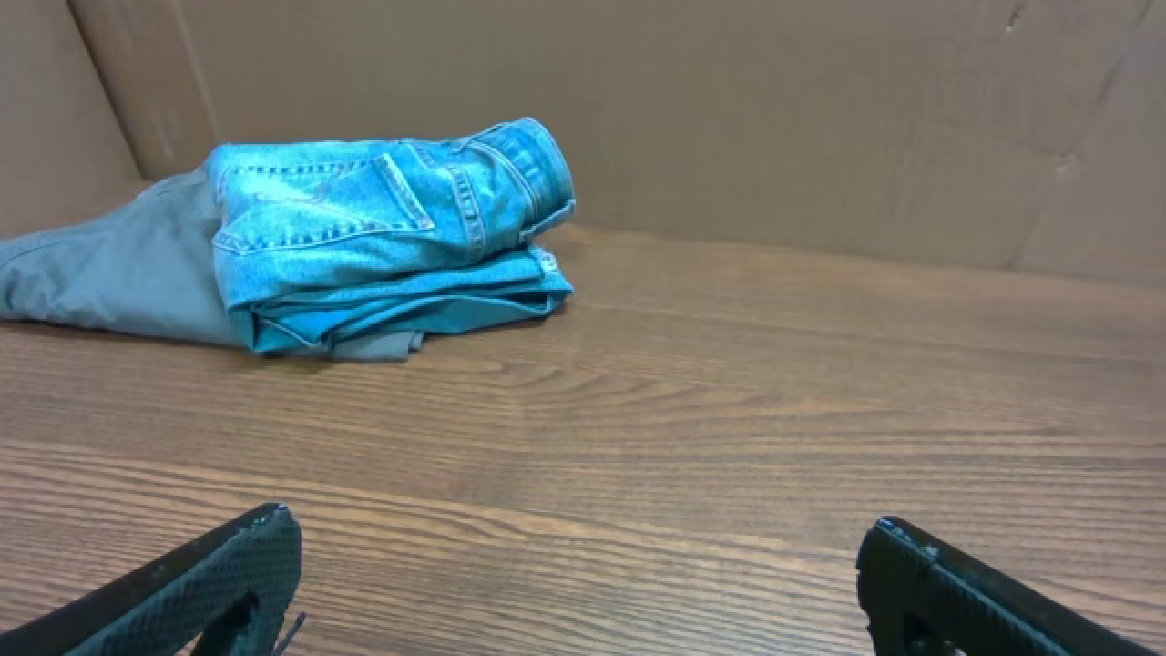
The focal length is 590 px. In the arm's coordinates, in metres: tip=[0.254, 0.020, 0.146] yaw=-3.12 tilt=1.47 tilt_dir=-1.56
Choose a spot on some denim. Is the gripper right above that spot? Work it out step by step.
Denim: at (325, 246)
Going straight down, the gripper lands: below the picture
Gap right in the picture ≈ -0.159 m
Gap up in the picture ≈ 0.281 m
Picture right, in the arm's axes = (cos(yaw), sin(yaw)) = (cos(-3.12), sin(-3.12)) = (-1.000, -0.022)
Picture up, in the arm's axes = (-sin(yaw), cos(yaw)) = (0.022, -1.000)
Move = gap right * picture right + gap up * picture up = -0.159 * (-1.000, -0.022) + 0.281 * (0.022, -1.000) = (0.165, -0.278) m
Target = tip + move = (0.254, 0.020) + (0.165, -0.278) = (0.419, -0.258) m
Length of the move = sqrt(0.165^2 + (-0.278)^2) = 0.323 m
Lined up (within 0.02 m)? 0.323 >= 0.02, so no
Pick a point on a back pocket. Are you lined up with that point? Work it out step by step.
Back pocket: at (301, 206)
Going straight down, the gripper lands: below the picture
Gap right in the picture ≈ -0.184 m
Gap up in the picture ≈ 0.313 m
Picture right, in the arm's axes = (cos(yaw), sin(yaw)) = (cos(-3.12), sin(-3.12)) = (-1.000, -0.022)
Picture up, in the arm's axes = (-sin(yaw), cos(yaw)) = (0.022, -1.000)
Move = gap right * picture right + gap up * picture up = -0.184 * (-1.000, -0.022) + 0.313 * (0.022, -1.000) = (0.191, -0.309) m
Target = tip + move = (0.254, 0.020) + (0.191, -0.309) = (0.445, -0.289) m
Length of the move = sqrt(0.191^2 + (-0.309)^2) = 0.363 m
Lined up (within 0.02 m)? 0.363 >= 0.02, so no
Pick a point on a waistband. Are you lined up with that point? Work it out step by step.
Waistband: at (520, 137)
Going straight down, the gripper lands: below the picture
Gap right in the picture ≈ -0.046 m
Gap up in the picture ≈ 0.374 m
Picture right, in the arm's axes = (cos(yaw), sin(yaw)) = (cos(-3.12), sin(-3.12)) = (-1.000, -0.022)
Picture up, in the arm's axes = (-sin(yaw), cos(yaw)) = (0.022, -1.000)
Move = gap right * picture right + gap up * picture up = -0.046 * (-1.000, -0.022) + 0.374 * (0.022, -1.000) = (0.054, -0.373) m
Target = tip + move = (0.254, 0.020) + (0.054, -0.373) = (0.308, -0.353) m
Length of the move = sqrt(0.054^2 + (-0.373)^2) = 0.377 m
Lined up (within 0.02 m)? 0.377 >= 0.02, so no
